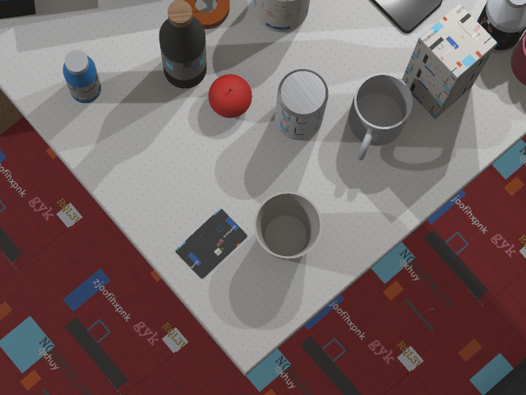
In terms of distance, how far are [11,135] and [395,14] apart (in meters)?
1.135

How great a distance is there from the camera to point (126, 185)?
195.0cm

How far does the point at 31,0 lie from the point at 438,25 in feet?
1.839

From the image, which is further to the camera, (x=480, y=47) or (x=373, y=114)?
(x=373, y=114)

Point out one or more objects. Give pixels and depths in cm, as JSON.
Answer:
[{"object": "bottle", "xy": [182, 46], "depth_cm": 182.6}, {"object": "can", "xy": [301, 104], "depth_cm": 185.4}]

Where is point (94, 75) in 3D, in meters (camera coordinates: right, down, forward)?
(-0.223, -0.161, 1.892)

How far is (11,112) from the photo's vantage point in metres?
2.828

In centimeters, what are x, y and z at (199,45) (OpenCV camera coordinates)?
(-8.2, -19.5, 184.2)

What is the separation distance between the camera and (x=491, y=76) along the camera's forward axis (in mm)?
1996

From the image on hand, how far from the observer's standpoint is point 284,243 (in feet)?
6.348

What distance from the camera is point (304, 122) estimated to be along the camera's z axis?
6.151ft

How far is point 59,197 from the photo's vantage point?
286.9 cm

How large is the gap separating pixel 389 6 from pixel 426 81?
0.165m

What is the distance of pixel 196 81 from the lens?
1967 millimetres

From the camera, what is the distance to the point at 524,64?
1939mm

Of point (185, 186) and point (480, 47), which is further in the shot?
point (185, 186)

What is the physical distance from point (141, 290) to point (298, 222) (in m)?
0.949

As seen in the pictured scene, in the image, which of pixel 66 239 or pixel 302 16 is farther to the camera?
pixel 66 239
